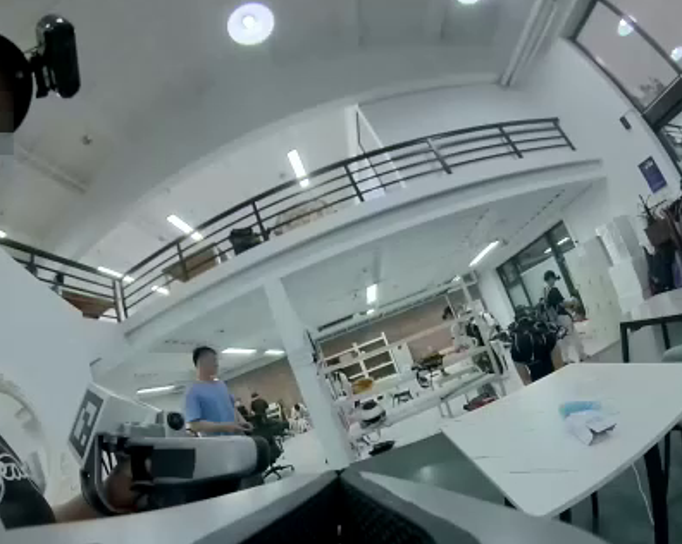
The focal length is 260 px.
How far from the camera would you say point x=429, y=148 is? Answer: 143 inches
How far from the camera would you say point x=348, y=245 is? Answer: 120 inches
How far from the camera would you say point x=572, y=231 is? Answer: 161 inches
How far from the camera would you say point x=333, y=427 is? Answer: 95 inches
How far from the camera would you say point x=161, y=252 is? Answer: 138 inches
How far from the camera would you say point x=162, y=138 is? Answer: 135 inches
